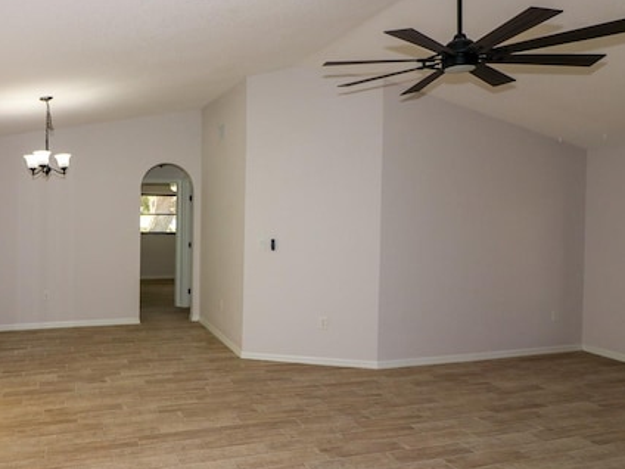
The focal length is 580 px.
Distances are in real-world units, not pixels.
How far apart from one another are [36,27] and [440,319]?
4.75 meters

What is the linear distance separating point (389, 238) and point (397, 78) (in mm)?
1560

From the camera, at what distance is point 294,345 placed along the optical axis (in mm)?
5957

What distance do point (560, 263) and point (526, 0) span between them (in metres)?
3.93

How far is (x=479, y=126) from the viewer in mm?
6365

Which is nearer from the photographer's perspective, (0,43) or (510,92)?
(0,43)

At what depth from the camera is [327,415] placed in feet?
14.7

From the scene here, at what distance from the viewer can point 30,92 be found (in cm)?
440

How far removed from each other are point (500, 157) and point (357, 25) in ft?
9.15

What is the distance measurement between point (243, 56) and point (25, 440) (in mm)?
3403

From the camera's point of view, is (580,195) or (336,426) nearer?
(336,426)

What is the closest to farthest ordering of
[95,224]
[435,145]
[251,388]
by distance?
[251,388]
[435,145]
[95,224]

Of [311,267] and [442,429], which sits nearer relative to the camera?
[442,429]

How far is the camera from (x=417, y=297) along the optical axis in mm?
6049

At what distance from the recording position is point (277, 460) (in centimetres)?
363

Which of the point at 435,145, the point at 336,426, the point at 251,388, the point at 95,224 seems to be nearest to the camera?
the point at 336,426

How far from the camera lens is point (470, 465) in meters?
3.73

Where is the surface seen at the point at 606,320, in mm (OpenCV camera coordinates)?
(3303, 972, 6896)

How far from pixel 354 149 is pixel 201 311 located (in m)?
3.33

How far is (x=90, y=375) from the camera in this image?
5.23 meters

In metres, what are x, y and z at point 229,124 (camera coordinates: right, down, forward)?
(-0.96, -1.26, 6.54)

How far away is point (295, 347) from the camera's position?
19.5 ft

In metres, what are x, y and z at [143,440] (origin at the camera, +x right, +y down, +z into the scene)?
(-1.15, 1.39, 3.83)
